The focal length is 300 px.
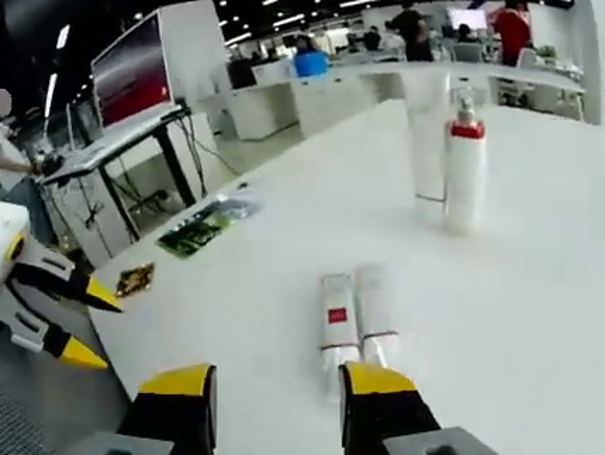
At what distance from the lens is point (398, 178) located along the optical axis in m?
0.471

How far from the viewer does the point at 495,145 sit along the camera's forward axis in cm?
52.0

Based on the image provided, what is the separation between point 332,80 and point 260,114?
4.288ft

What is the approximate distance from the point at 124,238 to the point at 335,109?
2231 mm

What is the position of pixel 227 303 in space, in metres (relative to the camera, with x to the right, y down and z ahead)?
(-0.080, 0.081, 0.303)

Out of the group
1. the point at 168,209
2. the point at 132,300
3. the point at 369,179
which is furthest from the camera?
the point at 168,209

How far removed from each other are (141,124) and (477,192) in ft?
1.891

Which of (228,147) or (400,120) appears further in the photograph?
(228,147)

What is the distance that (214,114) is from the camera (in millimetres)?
4100

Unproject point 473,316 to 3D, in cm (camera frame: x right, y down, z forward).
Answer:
(15.3, 7.6, 22.4)

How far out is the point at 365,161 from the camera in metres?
0.558

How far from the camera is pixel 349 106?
269.5 centimetres

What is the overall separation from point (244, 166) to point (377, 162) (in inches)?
102.50

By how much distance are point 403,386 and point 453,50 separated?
4.359 meters

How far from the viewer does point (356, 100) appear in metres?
2.626

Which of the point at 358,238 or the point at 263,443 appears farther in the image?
the point at 358,238

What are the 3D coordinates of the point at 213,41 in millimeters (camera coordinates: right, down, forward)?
(-1326, -2930, 3855)

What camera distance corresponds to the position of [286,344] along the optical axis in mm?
245

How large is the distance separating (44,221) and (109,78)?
5.438 feet

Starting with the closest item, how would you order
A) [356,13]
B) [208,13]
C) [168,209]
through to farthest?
1. [168,209]
2. [208,13]
3. [356,13]

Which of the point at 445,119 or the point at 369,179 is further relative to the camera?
the point at 369,179

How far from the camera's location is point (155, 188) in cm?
206.0

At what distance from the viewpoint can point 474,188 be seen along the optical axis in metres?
0.285
